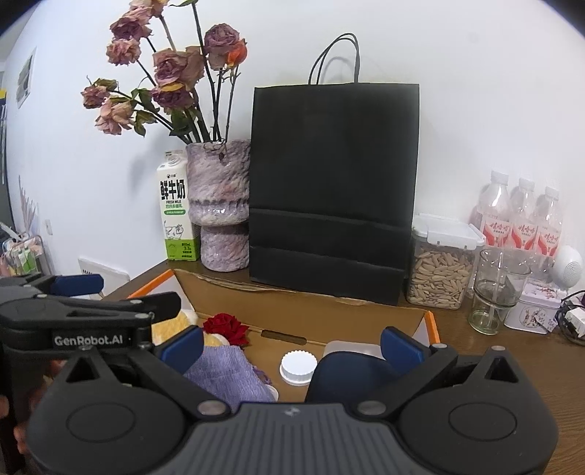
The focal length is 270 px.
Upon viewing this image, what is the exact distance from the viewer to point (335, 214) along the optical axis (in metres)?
0.396

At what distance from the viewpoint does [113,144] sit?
653 millimetres

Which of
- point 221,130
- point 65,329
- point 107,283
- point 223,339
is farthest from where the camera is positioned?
point 107,283

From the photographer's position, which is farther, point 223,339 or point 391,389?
point 223,339

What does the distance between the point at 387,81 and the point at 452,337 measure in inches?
16.94

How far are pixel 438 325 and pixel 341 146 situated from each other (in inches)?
11.66

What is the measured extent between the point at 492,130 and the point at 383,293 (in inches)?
14.11

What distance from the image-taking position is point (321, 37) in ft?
1.233

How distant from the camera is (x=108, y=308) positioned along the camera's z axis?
0.381 ft

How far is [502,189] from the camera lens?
1.115ft

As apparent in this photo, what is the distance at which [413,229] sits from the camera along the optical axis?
36.5cm

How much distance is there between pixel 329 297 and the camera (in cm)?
29.8

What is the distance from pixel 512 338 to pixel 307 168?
416 mm

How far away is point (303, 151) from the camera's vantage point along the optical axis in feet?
1.240

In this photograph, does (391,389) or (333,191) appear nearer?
(391,389)

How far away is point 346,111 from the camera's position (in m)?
0.333

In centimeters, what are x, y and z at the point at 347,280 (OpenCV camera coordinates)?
(8.5, 2.5, 42.3)

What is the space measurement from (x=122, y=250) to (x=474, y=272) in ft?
3.250

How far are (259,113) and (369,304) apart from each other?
32.3cm

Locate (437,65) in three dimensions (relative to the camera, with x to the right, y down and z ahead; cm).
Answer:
(25.1, -34.7, 32.9)

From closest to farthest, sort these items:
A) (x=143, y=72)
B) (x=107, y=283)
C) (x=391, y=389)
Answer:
1. (x=391, y=389)
2. (x=143, y=72)
3. (x=107, y=283)

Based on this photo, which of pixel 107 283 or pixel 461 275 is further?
pixel 107 283

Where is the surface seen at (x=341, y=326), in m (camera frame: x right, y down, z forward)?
(0.056, 0.073, 0.309)
